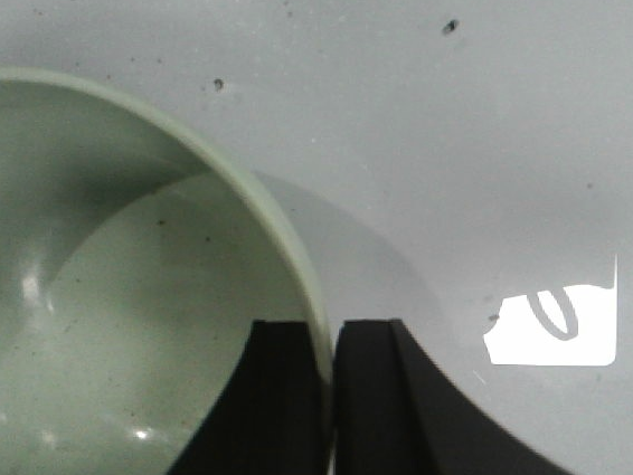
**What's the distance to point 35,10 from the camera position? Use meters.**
About 0.173 m from the camera.

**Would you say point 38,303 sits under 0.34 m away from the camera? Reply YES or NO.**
YES

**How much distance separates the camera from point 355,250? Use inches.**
6.6 in, roughly.

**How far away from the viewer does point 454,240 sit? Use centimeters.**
It's 16.2 cm away.

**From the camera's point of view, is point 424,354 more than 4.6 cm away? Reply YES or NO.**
YES

